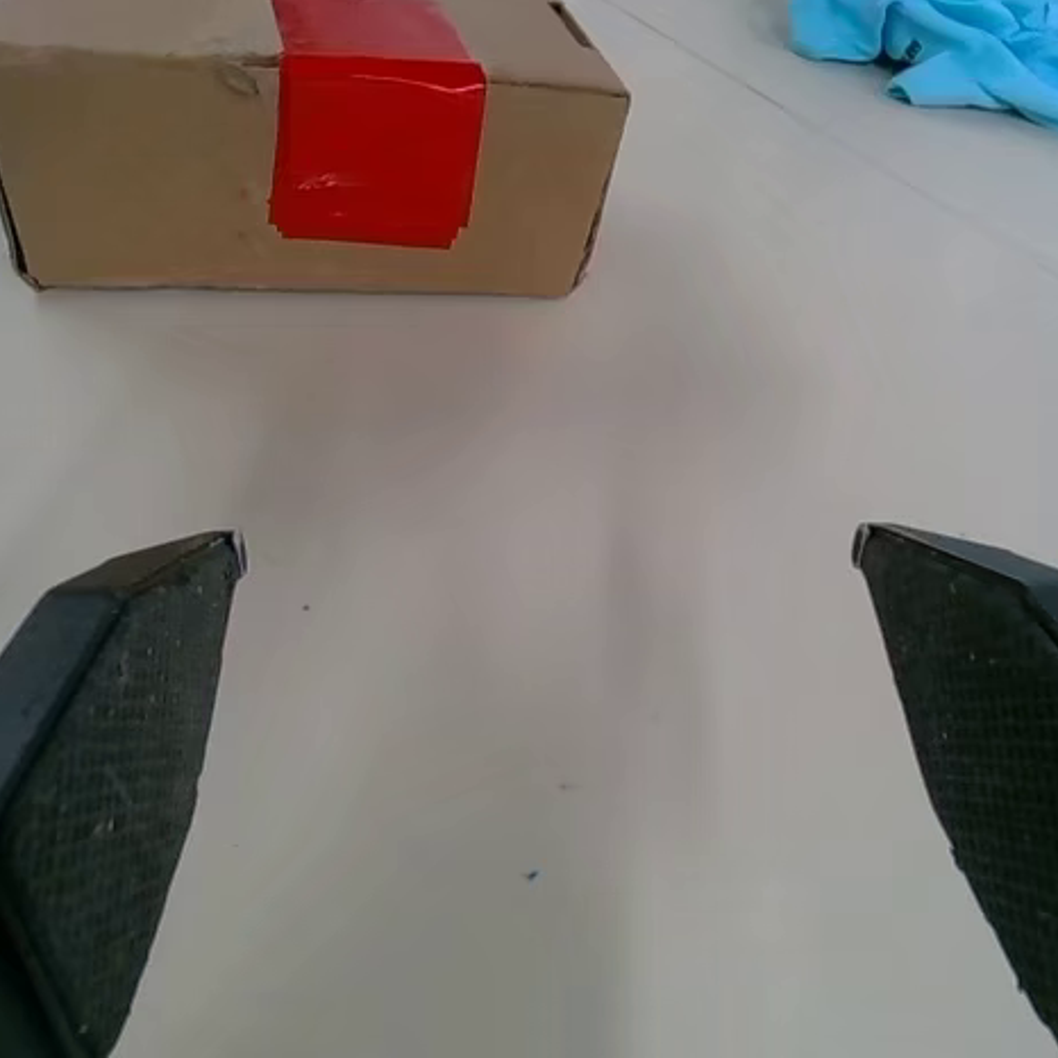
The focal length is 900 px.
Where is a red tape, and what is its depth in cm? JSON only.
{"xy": [380, 105], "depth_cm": 20.2}
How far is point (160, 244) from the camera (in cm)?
21.4
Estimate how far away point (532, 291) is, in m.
0.250
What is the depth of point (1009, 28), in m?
0.436
